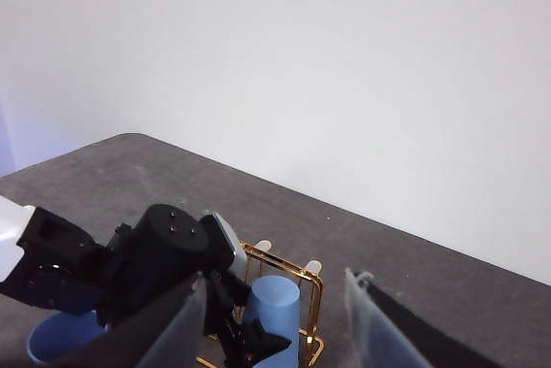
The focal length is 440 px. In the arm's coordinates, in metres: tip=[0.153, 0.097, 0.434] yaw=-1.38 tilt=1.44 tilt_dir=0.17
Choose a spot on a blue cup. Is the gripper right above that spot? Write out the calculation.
Blue cup: at (273, 302)
Spot straight below the gripper: below the picture
Gap right in the picture ≈ 0.021 m
Gap up in the picture ≈ 0.272 m
Picture right, in the arm's axes = (cos(yaw), sin(yaw)) = (cos(-1.38), sin(-1.38)) = (0.190, -0.982)
Picture up, in the arm's axes = (-sin(yaw), cos(yaw)) = (0.982, 0.190)
Move = gap right * picture right + gap up * picture up = 0.021 * (0.190, -0.982) + 0.272 * (0.982, 0.190) = (0.271, 0.031) m
Goal = tip + move = (0.153, 0.097) + (0.271, 0.031) = (0.424, 0.128) m
Distance to move = sqrt(0.271^2 + 0.031^2) = 0.273 m
Lined up (within 0.02 m)? 0.273 >= 0.02, so no
